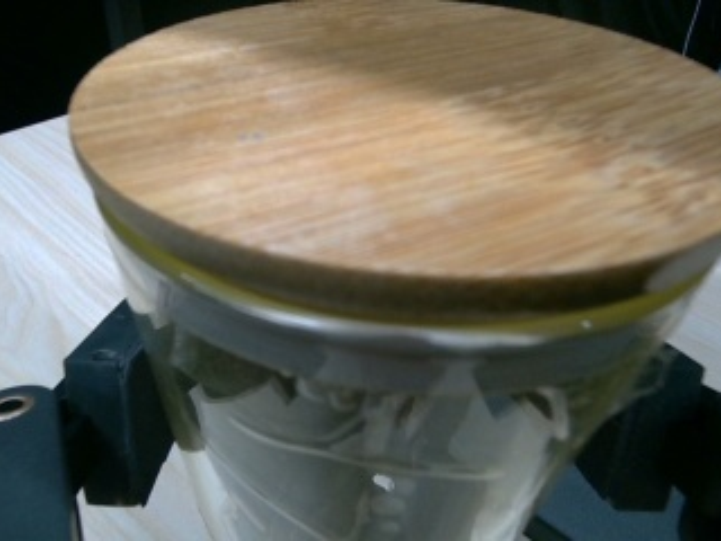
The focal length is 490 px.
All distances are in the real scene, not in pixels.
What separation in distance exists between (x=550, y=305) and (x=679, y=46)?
6.804 feet

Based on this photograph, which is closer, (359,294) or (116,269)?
(359,294)

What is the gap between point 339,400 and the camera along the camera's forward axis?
0.05 metres

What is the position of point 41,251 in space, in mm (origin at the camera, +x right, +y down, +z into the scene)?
(-193, -12, 278)

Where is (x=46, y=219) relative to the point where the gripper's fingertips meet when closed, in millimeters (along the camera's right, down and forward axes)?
(-204, -40, 190)

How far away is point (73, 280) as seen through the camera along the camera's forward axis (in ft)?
0.86

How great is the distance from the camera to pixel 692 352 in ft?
0.89

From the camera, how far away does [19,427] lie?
0.06 metres

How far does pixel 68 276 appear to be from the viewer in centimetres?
26.6

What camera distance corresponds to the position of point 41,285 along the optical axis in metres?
0.26

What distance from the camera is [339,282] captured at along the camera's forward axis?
4.1cm

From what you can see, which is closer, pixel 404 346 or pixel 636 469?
pixel 404 346

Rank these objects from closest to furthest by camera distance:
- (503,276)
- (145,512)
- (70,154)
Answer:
(503,276) → (145,512) → (70,154)

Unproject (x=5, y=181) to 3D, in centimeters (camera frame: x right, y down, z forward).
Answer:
(-25.9, -6.5, 33.2)

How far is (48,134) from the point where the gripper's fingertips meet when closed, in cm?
40.1

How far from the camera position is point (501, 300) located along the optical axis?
0.04 m

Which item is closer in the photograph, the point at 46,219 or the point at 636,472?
the point at 636,472

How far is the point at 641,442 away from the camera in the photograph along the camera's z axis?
73 millimetres

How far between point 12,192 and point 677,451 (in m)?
0.39

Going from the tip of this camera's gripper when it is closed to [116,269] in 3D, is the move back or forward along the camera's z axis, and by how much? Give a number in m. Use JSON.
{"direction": "forward", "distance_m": 0.161}

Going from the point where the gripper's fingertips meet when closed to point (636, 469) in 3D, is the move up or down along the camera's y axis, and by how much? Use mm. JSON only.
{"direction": "down", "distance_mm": 22}

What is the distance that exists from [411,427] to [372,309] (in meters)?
0.02

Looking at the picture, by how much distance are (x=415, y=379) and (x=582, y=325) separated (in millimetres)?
15

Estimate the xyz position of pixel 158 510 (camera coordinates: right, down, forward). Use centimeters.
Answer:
(-7.6, 9.1, 17.7)

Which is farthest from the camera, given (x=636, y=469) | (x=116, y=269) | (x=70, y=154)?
(x=70, y=154)
